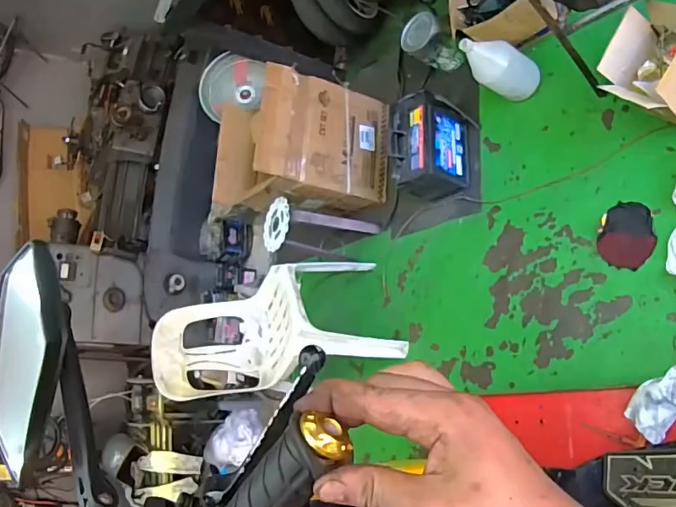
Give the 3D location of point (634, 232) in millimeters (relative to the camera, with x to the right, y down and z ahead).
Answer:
(715, -70, 1126)

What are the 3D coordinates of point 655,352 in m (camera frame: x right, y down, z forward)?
(0.727, 0.215, 1.021)

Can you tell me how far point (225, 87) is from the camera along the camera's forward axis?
239.9 centimetres

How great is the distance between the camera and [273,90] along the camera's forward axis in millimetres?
1795

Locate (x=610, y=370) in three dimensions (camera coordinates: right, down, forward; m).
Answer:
(0.657, 0.277, 1.112)

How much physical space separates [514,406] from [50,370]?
113.6 cm

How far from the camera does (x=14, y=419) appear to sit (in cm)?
24.5

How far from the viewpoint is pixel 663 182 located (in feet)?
3.492

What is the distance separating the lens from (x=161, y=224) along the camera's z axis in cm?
237.3

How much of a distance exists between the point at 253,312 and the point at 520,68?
4.054 ft

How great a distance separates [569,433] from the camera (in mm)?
1039

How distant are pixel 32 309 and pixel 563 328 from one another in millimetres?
1280

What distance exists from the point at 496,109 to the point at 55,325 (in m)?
1.601

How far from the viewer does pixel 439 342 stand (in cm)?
164.9

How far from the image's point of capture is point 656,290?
104.7 centimetres

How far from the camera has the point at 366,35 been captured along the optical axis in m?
2.305
